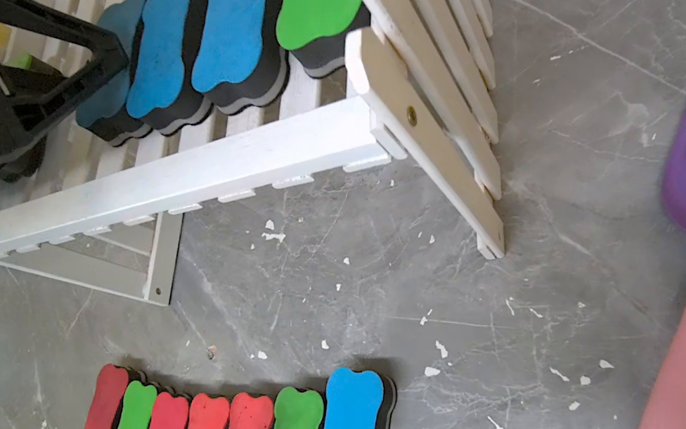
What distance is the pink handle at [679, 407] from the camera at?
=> 0.189 m.
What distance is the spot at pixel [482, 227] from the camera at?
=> 0.246 m.
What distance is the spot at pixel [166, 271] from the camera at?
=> 0.417 m.
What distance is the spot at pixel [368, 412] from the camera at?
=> 0.269 m.
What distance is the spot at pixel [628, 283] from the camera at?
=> 0.234 m.
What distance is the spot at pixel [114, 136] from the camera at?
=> 0.258 m.
